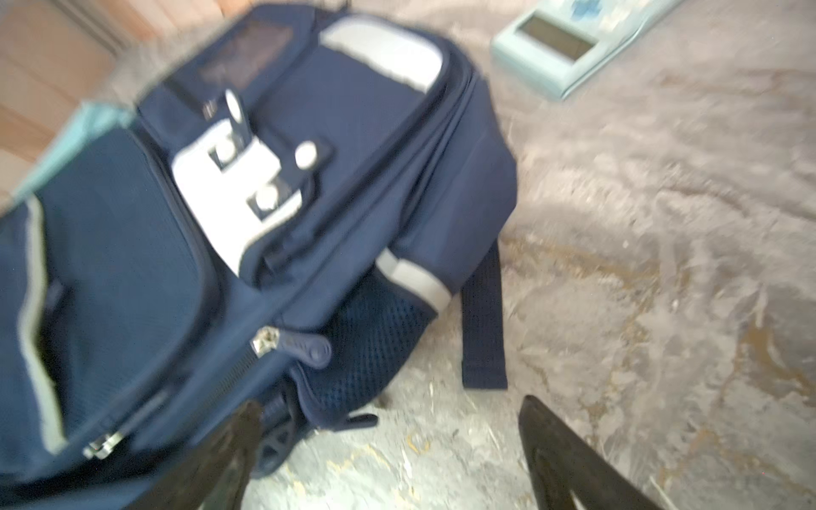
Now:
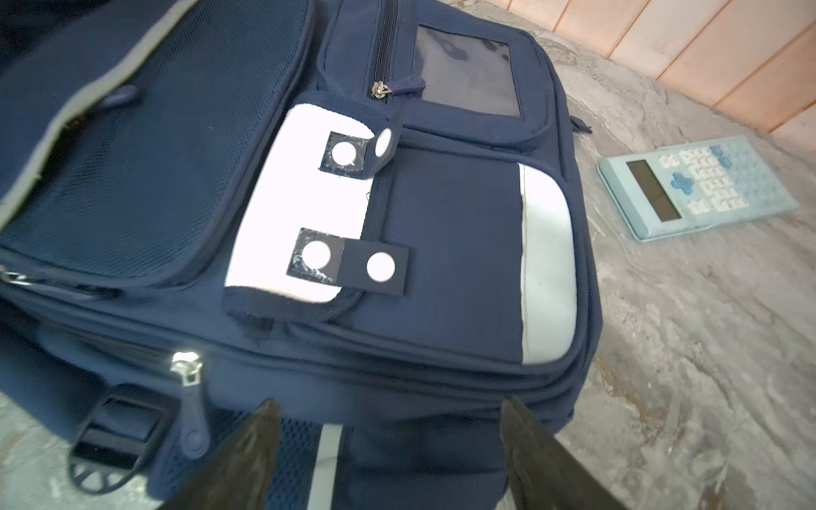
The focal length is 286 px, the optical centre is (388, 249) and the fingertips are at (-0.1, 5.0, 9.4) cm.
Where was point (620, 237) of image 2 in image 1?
[540, 108]
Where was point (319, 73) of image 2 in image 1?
[166, 145]
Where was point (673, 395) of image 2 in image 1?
[660, 240]
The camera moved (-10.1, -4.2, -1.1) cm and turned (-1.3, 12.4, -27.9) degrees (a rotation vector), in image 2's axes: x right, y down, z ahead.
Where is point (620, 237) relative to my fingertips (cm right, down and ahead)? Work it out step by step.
Match in image 1: (540, 108)
Lens distortion: small
Corrected for the turn = (540, 108) rotated by (1.3, -12.4, 27.9) degrees = (514, 181)
Shift in x = 514 - 620 = -106 px
Pixels from centre = 514 - 388 = 126 px
Depth = (focal length · move right - pixels from centre · move ahead) / shift = (286 · (-10.1) - 126 · (-1.1)) / (-106) = (-2888.6 - (-138.6)) / (-106) = -2750 / (-106) = 25.9 cm
Right of the camera = (x - centre x) · depth / focal length = (620 - 388) · 25.9 / 286 = 21.0 cm
Down from the camera = (y - centre y) · depth / focal length = (237 - 249) · 25.9 / 286 = -1.1 cm
Offset = (right, down, depth) - fingertips = (21.0, -1.1, 25.9) - (-0.1, 5.0, 9.4) = (21.1, -6.1, 16.5) cm
Between the fingers? no
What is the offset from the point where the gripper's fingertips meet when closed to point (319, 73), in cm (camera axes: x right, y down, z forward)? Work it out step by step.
Match in image 1: (166, 145)
Lens distortion: small
Corrected for the turn = (166, 145) rotated by (1.3, -12.4, 27.9) degrees = (145, -13)
Shift in x = 145 - 319 = -174 px
Pixels from centre = 145 - 388 = -243 px
Depth = (focal length · move right - pixels from centre · move ahead) / shift = (286 · (-10.1) - (-243) · (-1.1)) / (-174) = (-2888.6 - 267.3) / (-174) = -3155.9 / (-174) = 18.1 cm
Right of the camera ≈ -4.4 cm
Down from the camera ≈ -10.4 cm
Offset = (right, down, depth) - fingertips = (-4.4, -10.4, 18.1) - (-0.1, 5.0, 9.4) = (-4.3, -15.4, 8.7) cm
Between the fingers? no
